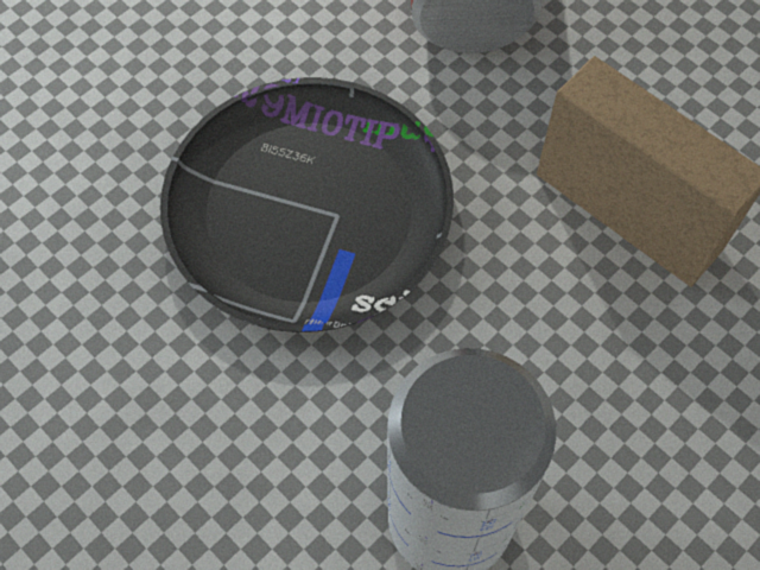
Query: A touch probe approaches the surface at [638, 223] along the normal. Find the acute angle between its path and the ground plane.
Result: approximately 0°
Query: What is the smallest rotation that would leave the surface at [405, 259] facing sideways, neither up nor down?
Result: approximately 70°
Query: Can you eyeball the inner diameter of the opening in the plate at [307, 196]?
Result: approximately 13.6 centimetres
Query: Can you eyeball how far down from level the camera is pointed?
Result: approximately 64°
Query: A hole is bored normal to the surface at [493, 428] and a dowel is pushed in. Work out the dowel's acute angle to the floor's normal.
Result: approximately 0°
